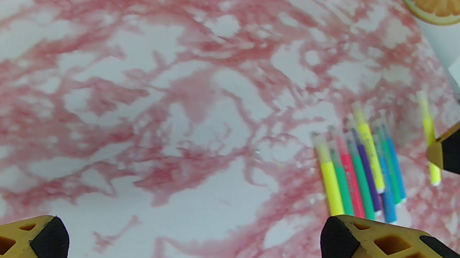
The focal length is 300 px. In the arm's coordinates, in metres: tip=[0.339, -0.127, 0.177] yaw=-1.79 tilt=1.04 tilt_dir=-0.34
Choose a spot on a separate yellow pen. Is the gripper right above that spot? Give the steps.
Separate yellow pen: at (426, 116)
Where the gripper would land: (139, 244)
Error right in the picture ≈ 0.336 m
Error up in the picture ≈ 0.106 m
Picture right, in the arm's axes = (cos(yaw), sin(yaw)) = (cos(-1.79), sin(-1.79)) = (-0.217, -0.976)
Picture up, in the arm's axes = (-sin(yaw), cos(yaw)) = (0.976, -0.217)
Move = error right × picture right + error up × picture up = 0.336 × (-0.217, -0.976) + 0.106 × (0.976, -0.217) = (0.031, -0.351) m
New position = tip + move = (0.339, -0.127) + (0.031, -0.351) = (0.370, -0.478) m
Distance to move = √(0.031² + (-0.351)²) = 0.352 m
Lined up (within 0.02 m)? 0.352 ≥ 0.02, so no
